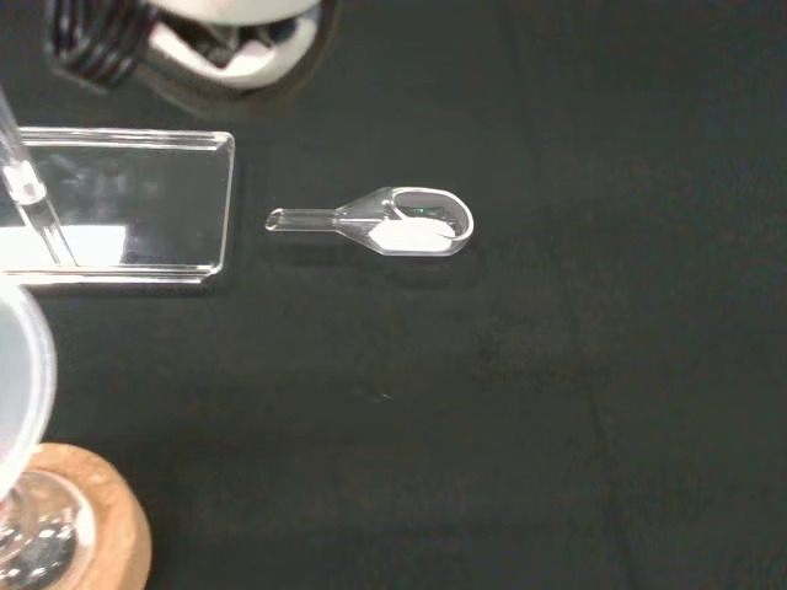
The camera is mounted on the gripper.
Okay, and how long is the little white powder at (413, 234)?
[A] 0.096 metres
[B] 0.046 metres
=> B
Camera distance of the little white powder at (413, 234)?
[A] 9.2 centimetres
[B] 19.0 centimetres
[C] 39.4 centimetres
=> C
